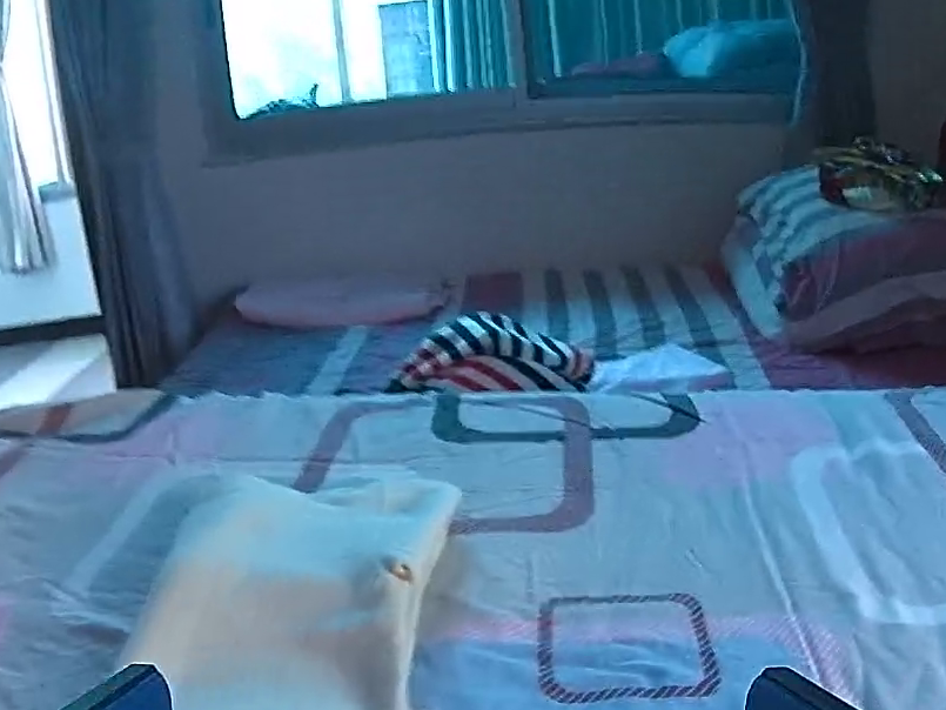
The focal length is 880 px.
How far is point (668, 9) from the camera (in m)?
2.20
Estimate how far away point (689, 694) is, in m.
0.48
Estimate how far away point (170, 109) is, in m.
2.22
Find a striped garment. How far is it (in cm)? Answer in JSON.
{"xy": [477, 353], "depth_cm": 134.6}
